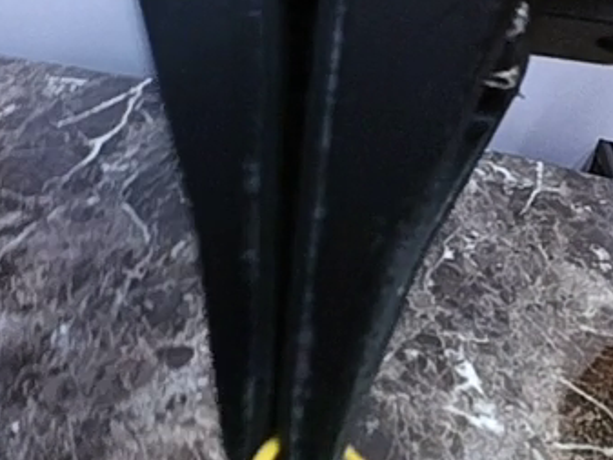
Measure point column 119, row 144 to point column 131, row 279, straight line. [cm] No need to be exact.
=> around 15 centimeters
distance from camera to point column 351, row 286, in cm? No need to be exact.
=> around 7 centimeters
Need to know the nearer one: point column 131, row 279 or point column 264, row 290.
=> point column 264, row 290
